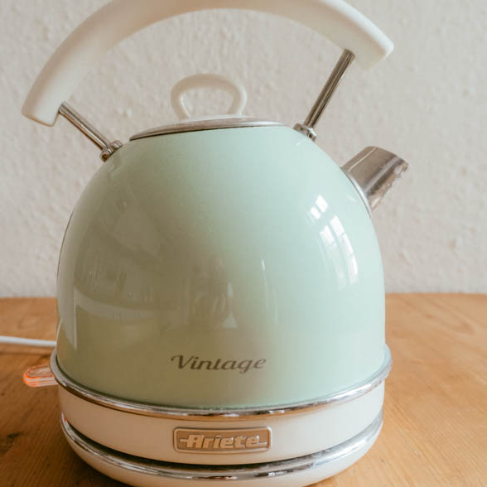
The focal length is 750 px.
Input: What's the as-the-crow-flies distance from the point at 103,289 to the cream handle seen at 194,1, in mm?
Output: approximately 169 mm
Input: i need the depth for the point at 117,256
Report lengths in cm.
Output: approximately 37.0 cm
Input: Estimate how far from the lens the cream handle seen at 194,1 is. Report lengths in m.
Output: approximately 0.416 m
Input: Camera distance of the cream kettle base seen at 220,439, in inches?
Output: approximately 14.2 in
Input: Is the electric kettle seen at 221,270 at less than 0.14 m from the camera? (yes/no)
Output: no
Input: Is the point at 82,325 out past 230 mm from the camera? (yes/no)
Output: yes
